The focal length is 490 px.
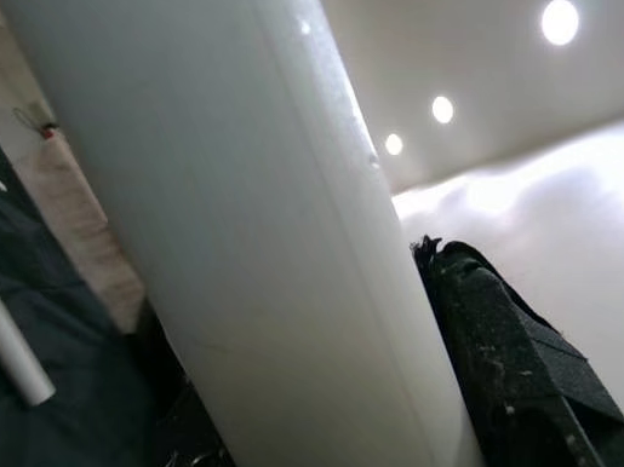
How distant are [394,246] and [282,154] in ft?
0.06

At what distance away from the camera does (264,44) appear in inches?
2.62

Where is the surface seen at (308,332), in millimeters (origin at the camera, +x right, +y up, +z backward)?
(0, -11, -56)

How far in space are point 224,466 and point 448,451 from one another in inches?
1.15

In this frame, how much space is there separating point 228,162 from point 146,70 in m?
0.02

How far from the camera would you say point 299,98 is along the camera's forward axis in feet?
0.21

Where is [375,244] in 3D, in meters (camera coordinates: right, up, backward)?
(0.008, -0.001, -0.059)

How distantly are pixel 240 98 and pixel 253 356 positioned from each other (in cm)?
3.3

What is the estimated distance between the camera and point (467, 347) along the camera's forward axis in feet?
0.22

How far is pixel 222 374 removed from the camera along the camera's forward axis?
0.06 m

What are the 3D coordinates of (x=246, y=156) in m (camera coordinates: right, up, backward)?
(-0.008, 0.010, -0.062)

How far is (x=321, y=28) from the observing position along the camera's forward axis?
7.2 centimetres

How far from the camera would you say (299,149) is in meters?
0.06

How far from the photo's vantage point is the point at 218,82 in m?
0.07

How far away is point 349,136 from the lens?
0.06 meters

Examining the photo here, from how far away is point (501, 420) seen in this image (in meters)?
0.06

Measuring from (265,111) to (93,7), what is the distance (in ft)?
0.09

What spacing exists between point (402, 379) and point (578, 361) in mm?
25
